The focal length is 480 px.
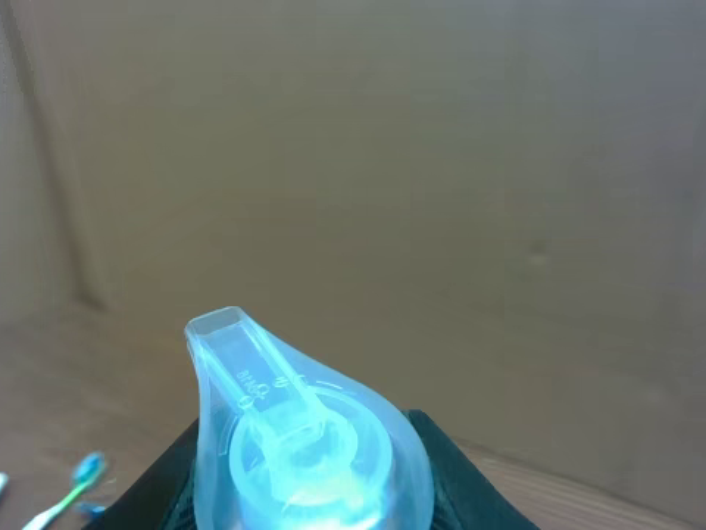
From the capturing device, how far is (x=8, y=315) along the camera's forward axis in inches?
32.17

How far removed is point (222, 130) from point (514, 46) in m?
0.34

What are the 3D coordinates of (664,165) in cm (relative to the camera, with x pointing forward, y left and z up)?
(36.6, -22.6, 7.3)

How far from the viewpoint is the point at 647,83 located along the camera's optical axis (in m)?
0.35

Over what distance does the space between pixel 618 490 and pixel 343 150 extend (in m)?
0.42

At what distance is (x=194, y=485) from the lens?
2.65 inches

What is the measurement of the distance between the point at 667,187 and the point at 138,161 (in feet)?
2.04

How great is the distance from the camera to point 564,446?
0.49 metres

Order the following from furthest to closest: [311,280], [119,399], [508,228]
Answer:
[119,399] → [311,280] → [508,228]

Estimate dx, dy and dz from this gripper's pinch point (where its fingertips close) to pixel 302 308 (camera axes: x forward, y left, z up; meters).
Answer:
(0.501, 0.056, -0.020)

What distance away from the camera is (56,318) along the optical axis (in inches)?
32.84

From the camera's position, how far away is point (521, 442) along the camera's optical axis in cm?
50.7

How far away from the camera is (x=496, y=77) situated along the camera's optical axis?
0.40 meters

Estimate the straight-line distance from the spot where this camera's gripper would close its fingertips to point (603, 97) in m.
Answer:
0.37

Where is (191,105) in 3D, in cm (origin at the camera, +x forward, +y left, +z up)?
(57.5, 20.0, 19.8)

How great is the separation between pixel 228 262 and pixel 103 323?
35.0 centimetres

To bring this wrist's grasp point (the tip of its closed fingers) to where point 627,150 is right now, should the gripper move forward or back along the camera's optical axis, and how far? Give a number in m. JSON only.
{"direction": "forward", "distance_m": 0.280}

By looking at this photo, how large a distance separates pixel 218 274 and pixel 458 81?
0.41m

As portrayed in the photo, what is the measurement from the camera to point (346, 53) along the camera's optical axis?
0.45m

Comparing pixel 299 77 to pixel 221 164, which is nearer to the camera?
pixel 299 77

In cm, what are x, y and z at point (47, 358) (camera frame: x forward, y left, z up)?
(70.9, 48.1, -14.7)

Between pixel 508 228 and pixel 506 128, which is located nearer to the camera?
pixel 506 128

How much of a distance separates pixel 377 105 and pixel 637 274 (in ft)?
0.87

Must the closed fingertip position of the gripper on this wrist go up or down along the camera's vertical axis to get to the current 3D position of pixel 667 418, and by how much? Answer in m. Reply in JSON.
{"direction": "down", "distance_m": 0.097}

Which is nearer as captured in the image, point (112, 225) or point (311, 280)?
point (311, 280)

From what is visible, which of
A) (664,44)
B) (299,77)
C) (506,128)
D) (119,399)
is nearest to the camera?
(664,44)

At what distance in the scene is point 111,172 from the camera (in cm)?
70.8
